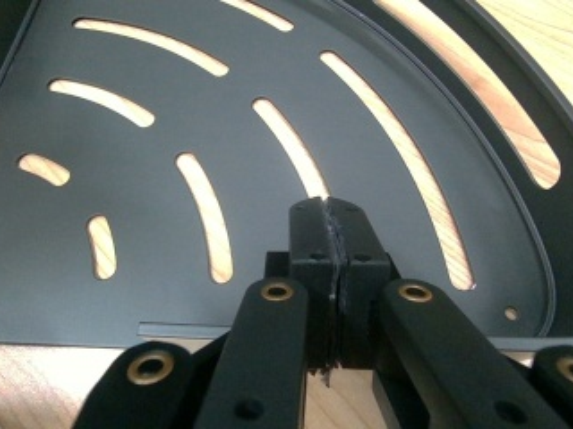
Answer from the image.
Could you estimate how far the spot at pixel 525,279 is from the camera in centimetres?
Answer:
12.0cm
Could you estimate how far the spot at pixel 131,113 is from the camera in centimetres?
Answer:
16.7cm
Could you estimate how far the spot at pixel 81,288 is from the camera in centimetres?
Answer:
13.3cm
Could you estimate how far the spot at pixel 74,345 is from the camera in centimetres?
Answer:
12.6cm
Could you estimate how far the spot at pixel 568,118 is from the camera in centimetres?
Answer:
11.9cm
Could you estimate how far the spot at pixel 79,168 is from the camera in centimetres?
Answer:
15.6cm
